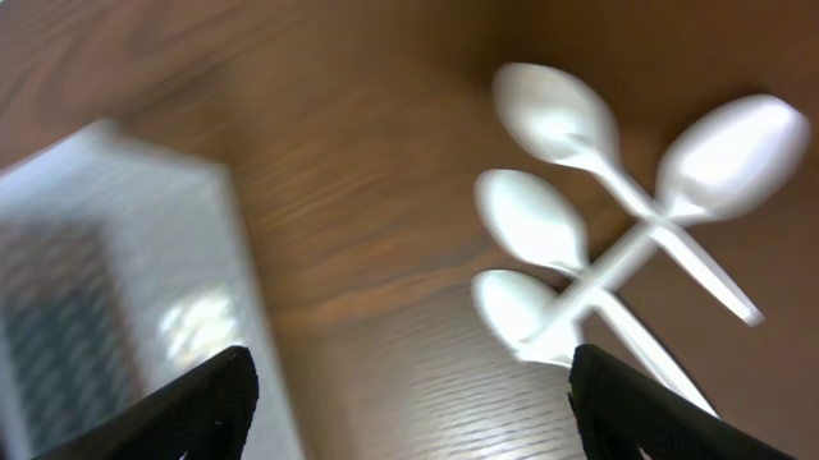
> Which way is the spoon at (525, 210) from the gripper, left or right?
Right.
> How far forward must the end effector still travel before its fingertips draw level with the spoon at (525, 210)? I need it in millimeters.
141 millimeters.
